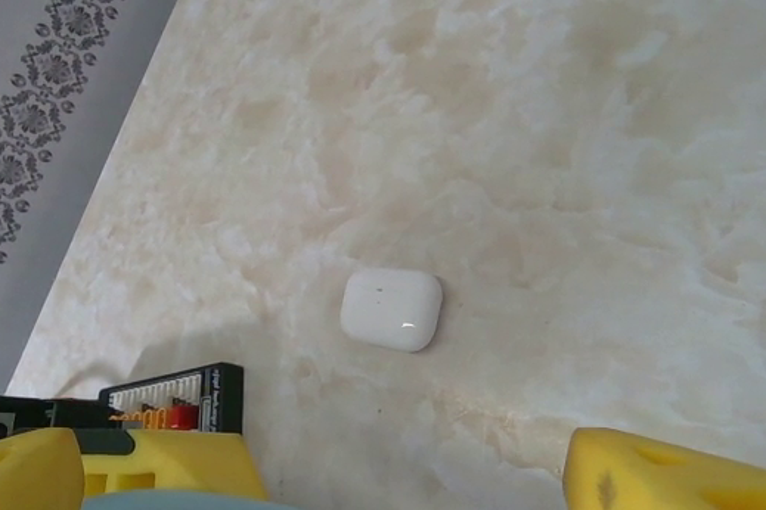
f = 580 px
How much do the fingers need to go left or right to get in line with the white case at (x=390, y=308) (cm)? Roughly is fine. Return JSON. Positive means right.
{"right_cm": 4}
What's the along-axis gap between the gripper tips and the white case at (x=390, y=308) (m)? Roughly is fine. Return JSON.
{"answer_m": 0.20}
